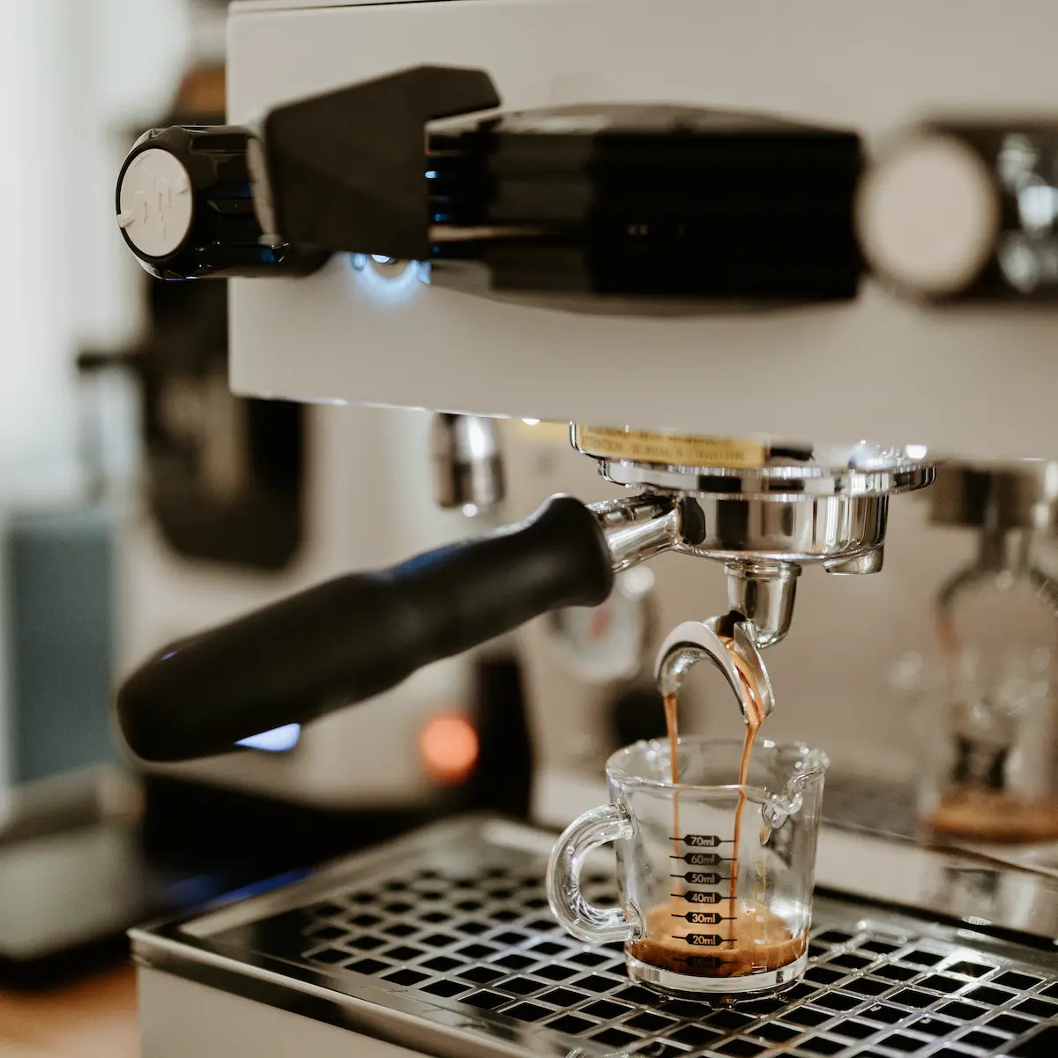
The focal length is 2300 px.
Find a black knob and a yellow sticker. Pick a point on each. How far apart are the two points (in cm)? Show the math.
Black knob: pixel (200, 207), depth ≈ 58.4 cm
Yellow sticker: pixel (668, 449), depth ≈ 59.3 cm
Difference in the image plane ≈ 13.4 cm
Depth difference = 59.3 - 58.4 = 0.9 cm
Distance = √(difference in the image plane² + depth difference²) = √(13.4² + 0.9²) = 13.4 cm
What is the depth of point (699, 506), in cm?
61.5
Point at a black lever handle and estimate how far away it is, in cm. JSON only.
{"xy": [358, 636], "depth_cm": 59.2}
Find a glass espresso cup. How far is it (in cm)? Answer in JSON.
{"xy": [702, 867], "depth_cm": 65.8}
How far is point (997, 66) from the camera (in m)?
0.508
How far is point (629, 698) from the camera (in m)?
0.851
